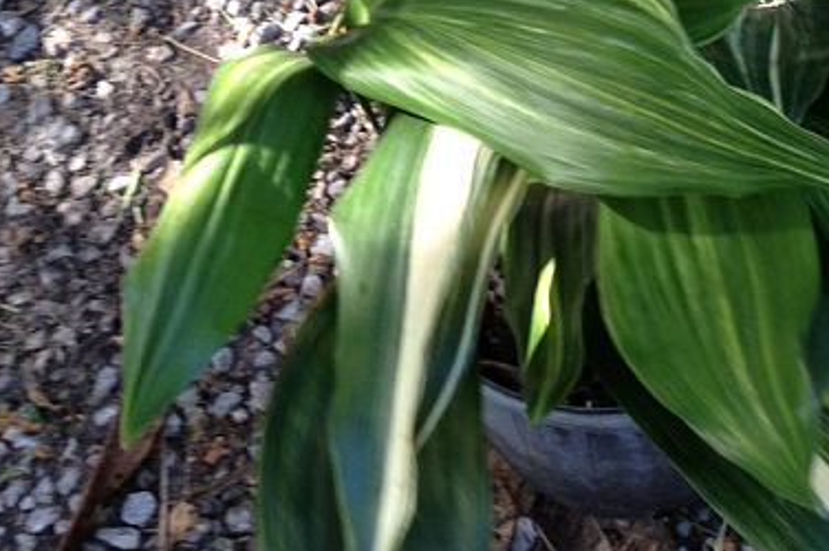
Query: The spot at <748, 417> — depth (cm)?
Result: 114.4 centimeters
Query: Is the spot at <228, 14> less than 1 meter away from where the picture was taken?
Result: No
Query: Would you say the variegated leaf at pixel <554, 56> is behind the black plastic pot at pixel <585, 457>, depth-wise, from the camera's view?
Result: No
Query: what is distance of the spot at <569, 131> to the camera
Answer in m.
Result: 1.097 meters
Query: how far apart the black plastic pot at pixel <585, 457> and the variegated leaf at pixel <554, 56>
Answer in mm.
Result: 421 millimeters
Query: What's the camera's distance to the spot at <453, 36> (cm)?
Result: 113.4 centimeters
